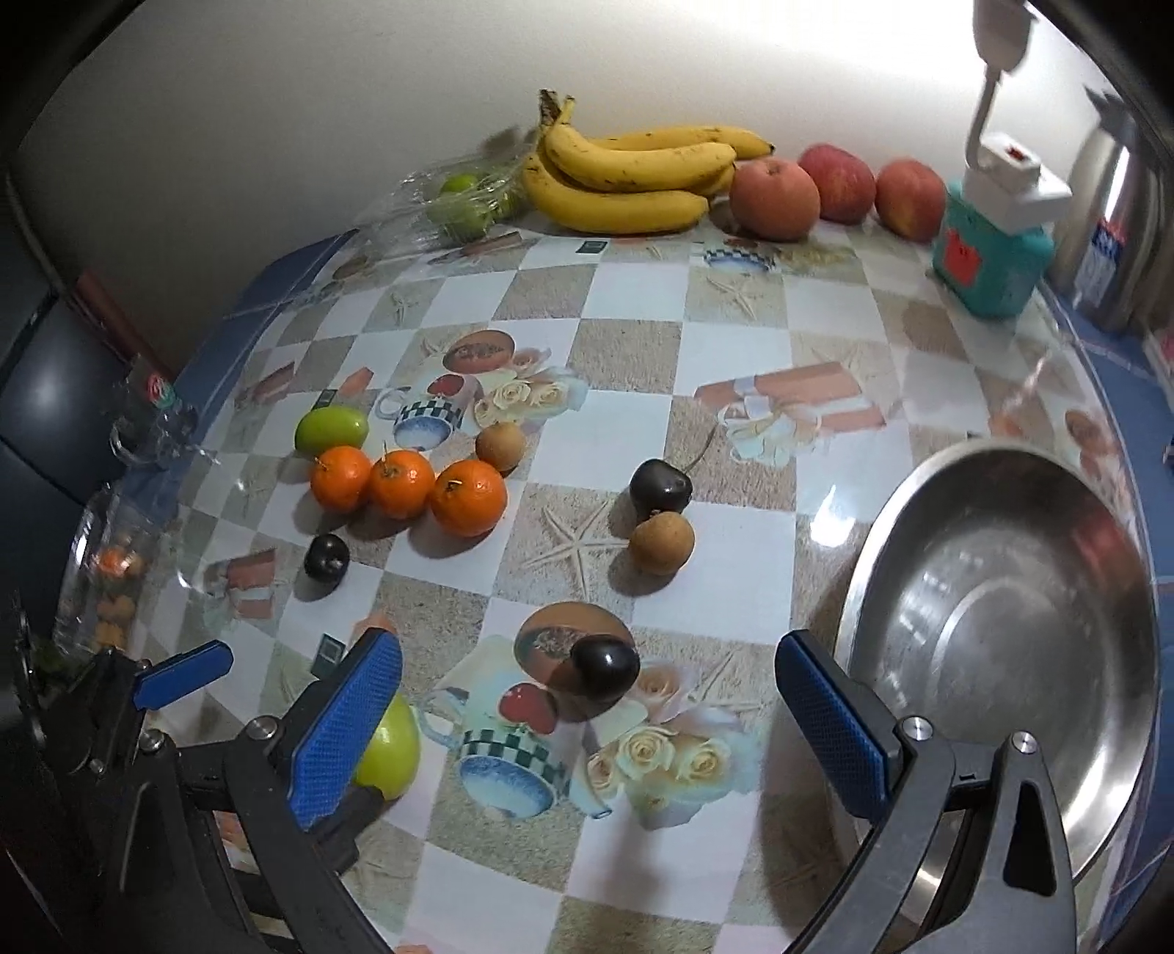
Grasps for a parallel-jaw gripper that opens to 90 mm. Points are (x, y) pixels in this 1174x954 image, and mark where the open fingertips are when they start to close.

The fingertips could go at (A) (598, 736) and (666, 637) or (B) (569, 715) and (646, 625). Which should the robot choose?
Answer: B

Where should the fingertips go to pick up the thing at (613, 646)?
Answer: [[573, 718], [641, 622]]

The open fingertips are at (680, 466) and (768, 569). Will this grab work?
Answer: No

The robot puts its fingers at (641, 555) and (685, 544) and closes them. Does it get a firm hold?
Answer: No

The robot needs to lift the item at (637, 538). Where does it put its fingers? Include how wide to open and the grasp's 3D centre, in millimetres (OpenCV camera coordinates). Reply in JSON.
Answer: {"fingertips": [[641, 513], [690, 594]], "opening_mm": 43, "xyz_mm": [34, 20, 190]}

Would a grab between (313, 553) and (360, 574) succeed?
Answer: Yes

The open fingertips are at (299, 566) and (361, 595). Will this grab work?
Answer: Yes

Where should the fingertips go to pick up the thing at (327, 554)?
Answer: [[300, 555], [375, 574]]

